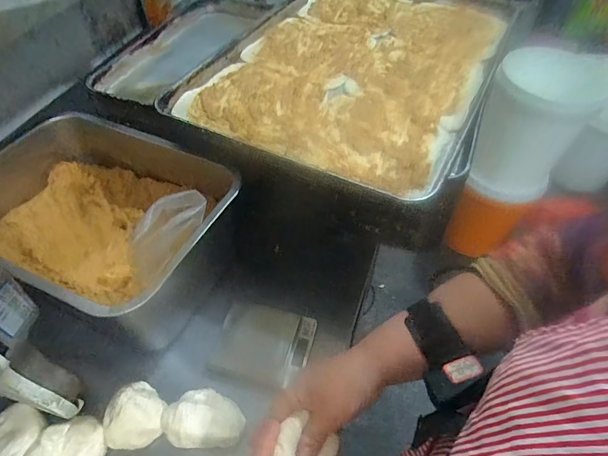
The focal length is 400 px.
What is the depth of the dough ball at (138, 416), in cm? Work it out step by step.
Edges: (134, 382), (134, 450)
Real size: about 7.8 cm
Size in pixels = 450 - 382 = 68 px
Depth = focal length * real size / size in pixels = 400 * 7.8 / 68 = 45.9 cm
